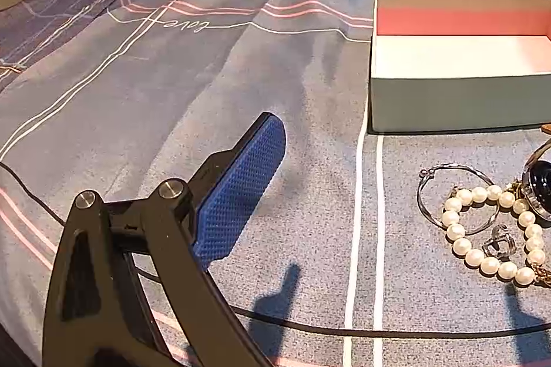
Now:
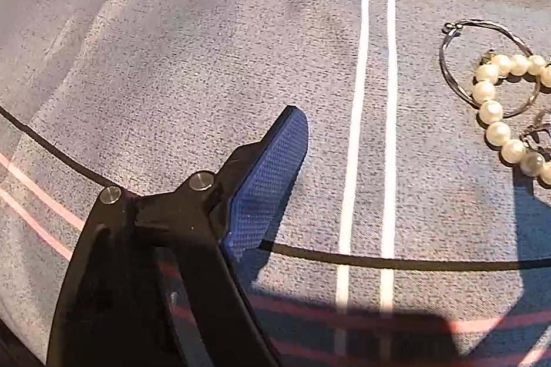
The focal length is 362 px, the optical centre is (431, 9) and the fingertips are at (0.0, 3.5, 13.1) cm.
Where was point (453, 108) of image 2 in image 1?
[427, 232]
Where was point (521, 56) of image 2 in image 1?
[482, 187]
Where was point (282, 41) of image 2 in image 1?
[299, 193]
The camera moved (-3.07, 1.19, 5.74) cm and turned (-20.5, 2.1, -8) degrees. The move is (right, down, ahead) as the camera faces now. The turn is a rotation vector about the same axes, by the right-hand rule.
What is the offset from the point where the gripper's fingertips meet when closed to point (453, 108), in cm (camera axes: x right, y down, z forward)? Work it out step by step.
Same point in image 1: (427, 232)
Lens distortion: too large to triangulate
Depth by eye ≈ 14.6 cm
Right of the camera = (x - centre x) × depth / focal length = (453 - 431) × 14.6 / 362 = 0.9 cm
Down from the camera = (y - centre y) × depth / focal length = (108 - 9) × 14.6 / 362 = 4.0 cm
From the fingertips = (right, down, depth) - fingertips = (0.9, 4.0, 14.6) - (0.0, 3.5, 13.1) = (0.9, 0.5, 1.5) cm
Is that point where the fingertips would close? maybe
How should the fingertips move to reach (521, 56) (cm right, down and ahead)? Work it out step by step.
Same point in image 1: (482, 187)
Lens distortion: significant, but it mostly cancels in the depth
With the camera's turn undone = (482, 187) rotated by (20.5, -2.1, 8) degrees = (450, 49)
Parallax in x = 450 - 521 = -71 px
Pixels from centre = 450 - 431 = 19 px
Depth = (focal length × move right - pixels from centre × move ahead) / parallax = (362 × (-3.07) - 19 × 5.74) / (-71) = (-1111.34 - 109.06) / (-71) = -1220.4 / (-71) = 17.2 cm
Right of the camera = (x - centre x) × depth / focal length = (521 - 431) × 17.2 / 362 = 4.3 cm
Down from the camera = (y - centre y) × depth / focal length = (56 - 9) × 17.2 / 362 = 2.2 cm
From the fingertips = (right, down, depth) - fingertips = (4.3, 2.2, 17.2) - (0.0, 3.5, 13.1) = (4.3, -1.3, 4.1) cm
Is that point where the fingertips would close? no
